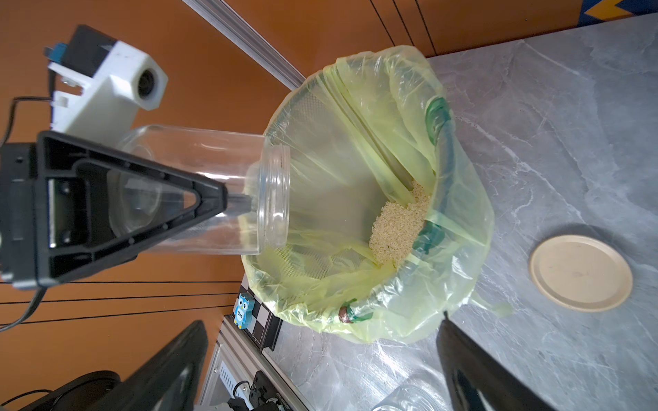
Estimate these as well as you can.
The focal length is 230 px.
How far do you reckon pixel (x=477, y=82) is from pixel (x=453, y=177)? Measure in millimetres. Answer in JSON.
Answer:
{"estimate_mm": 368}
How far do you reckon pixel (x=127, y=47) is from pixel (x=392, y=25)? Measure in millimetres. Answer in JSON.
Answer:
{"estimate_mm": 472}
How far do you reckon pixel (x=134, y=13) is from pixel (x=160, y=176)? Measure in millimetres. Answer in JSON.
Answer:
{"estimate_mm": 558}
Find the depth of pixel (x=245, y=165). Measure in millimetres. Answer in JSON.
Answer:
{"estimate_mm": 153}
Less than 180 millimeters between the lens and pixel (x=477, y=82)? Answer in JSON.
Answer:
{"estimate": false}
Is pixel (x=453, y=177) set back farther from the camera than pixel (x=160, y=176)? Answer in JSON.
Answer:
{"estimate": true}
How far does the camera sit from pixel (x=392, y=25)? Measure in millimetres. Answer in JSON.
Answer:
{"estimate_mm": 462}
